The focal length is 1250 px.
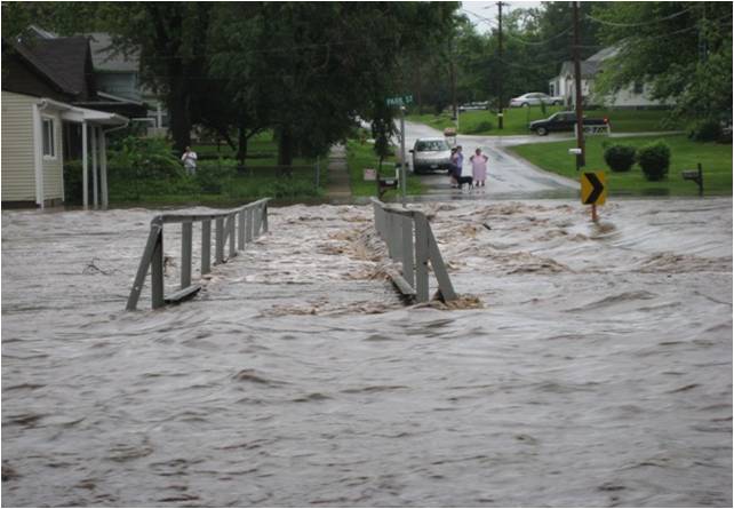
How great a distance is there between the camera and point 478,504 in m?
6.17

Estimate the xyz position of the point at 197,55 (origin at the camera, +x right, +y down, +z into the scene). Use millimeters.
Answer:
(-8766, -10271, 64562)

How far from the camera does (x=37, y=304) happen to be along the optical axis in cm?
1518

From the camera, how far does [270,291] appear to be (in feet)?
50.4

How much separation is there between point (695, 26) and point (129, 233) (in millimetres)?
41618

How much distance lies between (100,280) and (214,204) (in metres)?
27.0

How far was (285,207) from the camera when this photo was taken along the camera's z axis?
41.8 metres

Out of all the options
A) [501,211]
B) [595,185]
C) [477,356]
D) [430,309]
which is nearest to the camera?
[477,356]

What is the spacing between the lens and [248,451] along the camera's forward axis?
24.3 ft

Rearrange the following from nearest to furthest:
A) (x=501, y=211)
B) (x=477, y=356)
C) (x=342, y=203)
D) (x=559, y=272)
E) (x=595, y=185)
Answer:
(x=477, y=356) → (x=559, y=272) → (x=595, y=185) → (x=501, y=211) → (x=342, y=203)

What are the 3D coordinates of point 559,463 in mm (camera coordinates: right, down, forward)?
(1057, 1148, 6859)

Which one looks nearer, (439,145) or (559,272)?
(559,272)

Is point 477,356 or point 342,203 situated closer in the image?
point 477,356

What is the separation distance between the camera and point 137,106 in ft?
194

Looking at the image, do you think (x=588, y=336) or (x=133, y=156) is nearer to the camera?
(x=588, y=336)

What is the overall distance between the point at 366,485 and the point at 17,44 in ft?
143

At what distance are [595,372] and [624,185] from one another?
134ft

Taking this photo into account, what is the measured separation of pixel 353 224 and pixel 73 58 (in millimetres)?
30795

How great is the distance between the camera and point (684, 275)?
635 inches

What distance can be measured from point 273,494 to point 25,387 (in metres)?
4.04

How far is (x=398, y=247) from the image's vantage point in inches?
697

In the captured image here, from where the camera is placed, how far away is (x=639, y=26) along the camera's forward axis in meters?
74.1

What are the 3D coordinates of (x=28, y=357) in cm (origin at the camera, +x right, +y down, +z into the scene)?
(-305, 93, 1125)
